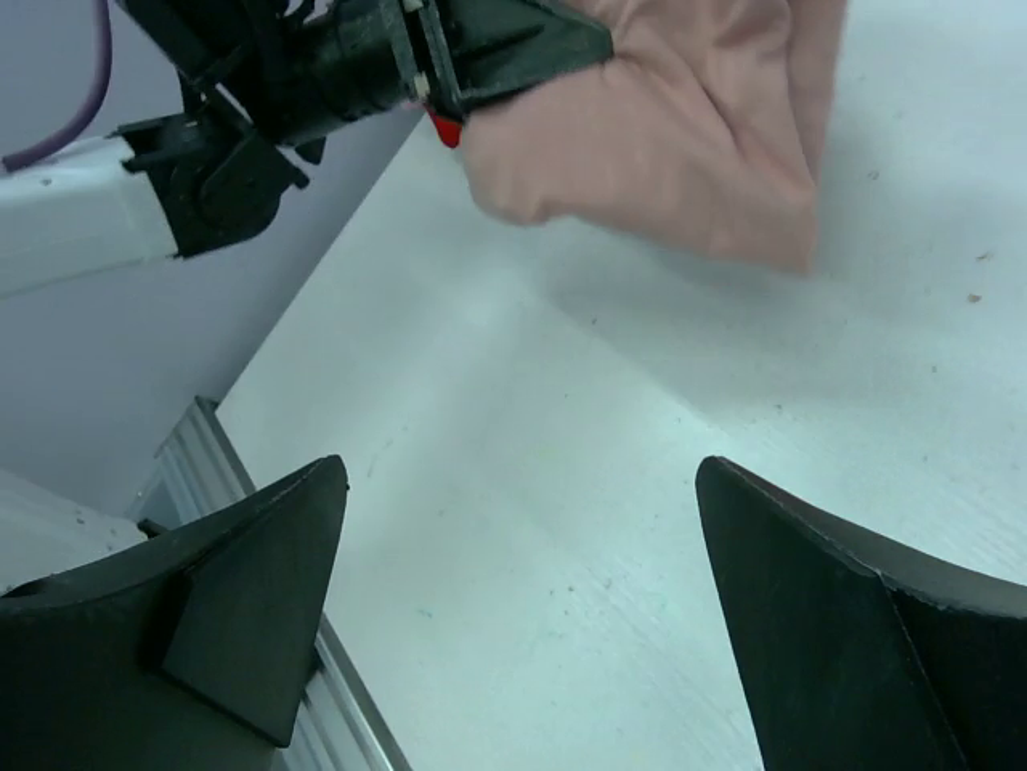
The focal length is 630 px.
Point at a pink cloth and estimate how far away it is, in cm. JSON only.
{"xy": [686, 143], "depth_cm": 29.5}
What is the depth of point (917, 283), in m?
0.386
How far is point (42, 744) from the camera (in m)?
0.061
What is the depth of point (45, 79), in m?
0.517
